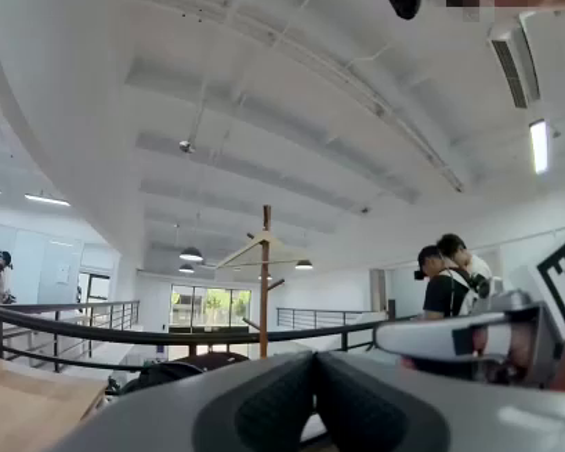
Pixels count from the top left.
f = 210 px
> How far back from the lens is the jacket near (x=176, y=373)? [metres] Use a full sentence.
Relative to the camera, the jacket near (x=176, y=373) sits at a depth of 0.357 m.
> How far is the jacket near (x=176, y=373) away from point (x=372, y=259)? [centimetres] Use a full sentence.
Point (x=372, y=259) lies at a distance from the jacket near (x=176, y=373) of about 551.1 cm.
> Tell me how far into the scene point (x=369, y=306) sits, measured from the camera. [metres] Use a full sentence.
The depth of point (x=369, y=306) is 5.156 m.
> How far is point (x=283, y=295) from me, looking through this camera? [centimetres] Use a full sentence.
Measured from the camera, point (x=283, y=295) is 656.2 cm away.
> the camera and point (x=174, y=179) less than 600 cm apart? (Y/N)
Y.
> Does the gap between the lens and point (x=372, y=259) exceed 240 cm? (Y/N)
Y.
